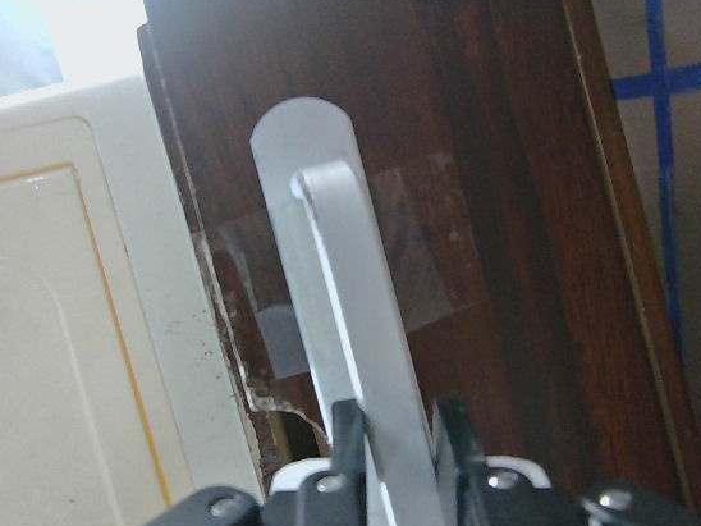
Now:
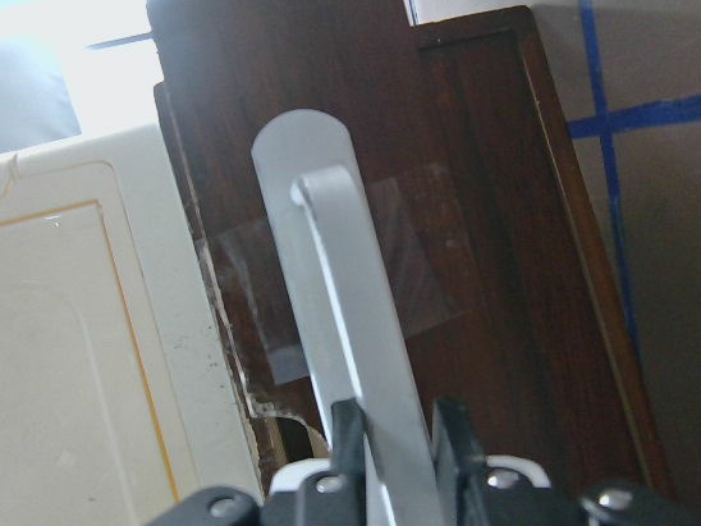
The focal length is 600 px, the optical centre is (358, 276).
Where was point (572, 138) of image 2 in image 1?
[617, 100]
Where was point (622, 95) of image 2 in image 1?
[687, 49]
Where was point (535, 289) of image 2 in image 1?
[569, 271]
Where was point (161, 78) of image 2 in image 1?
[144, 17]
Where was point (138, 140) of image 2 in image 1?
[119, 93]
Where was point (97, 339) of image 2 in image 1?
[76, 323]
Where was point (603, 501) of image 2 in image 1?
on the gripper
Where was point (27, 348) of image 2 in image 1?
out of view
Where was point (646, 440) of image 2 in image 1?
[684, 437]
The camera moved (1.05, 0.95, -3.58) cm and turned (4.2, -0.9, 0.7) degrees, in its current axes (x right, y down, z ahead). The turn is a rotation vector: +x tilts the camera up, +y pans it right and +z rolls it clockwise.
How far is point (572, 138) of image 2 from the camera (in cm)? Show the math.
In image 1: (617, 100)
Lens distortion: small
Without the rotation = (617, 100) rotated by (-4.2, 0.9, -0.7) degrees = (621, 143)
Parallax in x = 621 - 572 = 49 px
Pixels from centre = 621 - 358 = 263 px
Depth = (focal length * move right - pixels from centre * move ahead) / parallax = (600 * 1.05 - 263 * (-3.58)) / 49 = (630 - (-941.54)) / 49 = 1571.54 / 49 = 32.1 cm
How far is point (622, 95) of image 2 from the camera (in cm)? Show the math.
In image 1: (687, 49)
Lens distortion: small
Without the rotation = (687, 49) rotated by (-4.2, 0.9, -0.7) degrees = (689, 92)
Parallax in x = 689 - 622 = 67 px
Pixels from centre = 689 - 358 = 331 px
Depth = (focal length * move right - pixels from centre * move ahead) / parallax = (600 * 1.05 - 331 * (-3.58)) / 67 = (630 - (-1184.98)) / 67 = 1814.98 / 67 = 27.1 cm
